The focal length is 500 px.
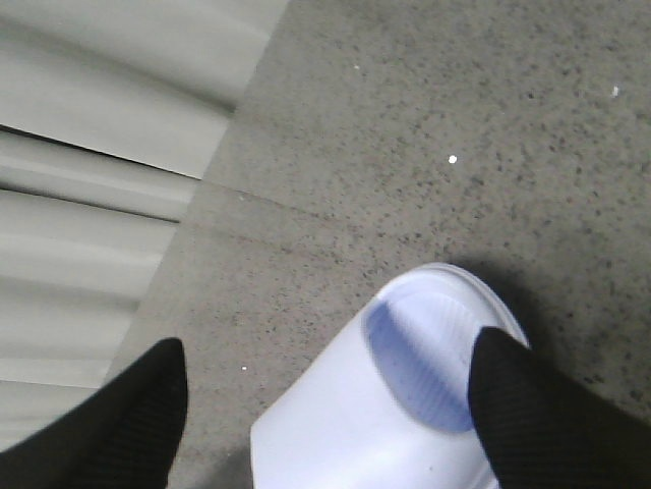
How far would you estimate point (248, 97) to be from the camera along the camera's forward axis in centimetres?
54.9

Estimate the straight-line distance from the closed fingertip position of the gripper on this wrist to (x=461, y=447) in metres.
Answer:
0.08

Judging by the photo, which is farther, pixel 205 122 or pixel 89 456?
pixel 205 122

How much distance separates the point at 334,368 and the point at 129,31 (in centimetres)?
45.5

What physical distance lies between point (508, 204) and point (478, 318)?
0.192 feet

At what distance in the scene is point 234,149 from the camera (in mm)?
548

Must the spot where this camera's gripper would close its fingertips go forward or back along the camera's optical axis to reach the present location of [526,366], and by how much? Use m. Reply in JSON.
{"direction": "back", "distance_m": 0.024}

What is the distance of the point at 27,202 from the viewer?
59.6 centimetres

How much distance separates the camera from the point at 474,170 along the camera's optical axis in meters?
0.24

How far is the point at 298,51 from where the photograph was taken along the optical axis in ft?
1.51

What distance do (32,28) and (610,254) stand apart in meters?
0.55

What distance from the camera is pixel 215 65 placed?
563 mm

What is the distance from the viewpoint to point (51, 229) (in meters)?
0.62

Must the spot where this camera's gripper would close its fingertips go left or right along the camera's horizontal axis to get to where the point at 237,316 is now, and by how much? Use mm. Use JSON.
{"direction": "left", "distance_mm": 80}

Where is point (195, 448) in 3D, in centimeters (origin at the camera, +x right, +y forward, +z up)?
(-11.7, 44.0, -18.8)

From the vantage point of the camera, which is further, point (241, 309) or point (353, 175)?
point (241, 309)

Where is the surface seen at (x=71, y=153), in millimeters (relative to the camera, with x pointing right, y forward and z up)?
(-291, 568, 91)

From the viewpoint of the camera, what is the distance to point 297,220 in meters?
0.38

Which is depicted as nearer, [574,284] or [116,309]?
[574,284]

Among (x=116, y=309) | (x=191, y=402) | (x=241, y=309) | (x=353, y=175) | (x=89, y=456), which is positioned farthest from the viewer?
(x=116, y=309)

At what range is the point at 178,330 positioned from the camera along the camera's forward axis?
560 mm

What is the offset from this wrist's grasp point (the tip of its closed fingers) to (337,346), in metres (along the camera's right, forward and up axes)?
(0.003, 0.114, -0.021)

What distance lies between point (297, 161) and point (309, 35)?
0.410 feet

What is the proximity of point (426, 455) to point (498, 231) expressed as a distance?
0.317 feet

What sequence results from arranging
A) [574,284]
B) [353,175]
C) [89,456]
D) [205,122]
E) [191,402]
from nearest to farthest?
[89,456] < [574,284] < [353,175] < [191,402] < [205,122]

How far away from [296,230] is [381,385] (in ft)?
0.65

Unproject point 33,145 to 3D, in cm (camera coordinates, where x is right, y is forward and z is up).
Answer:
(-32.4, 55.1, 9.7)
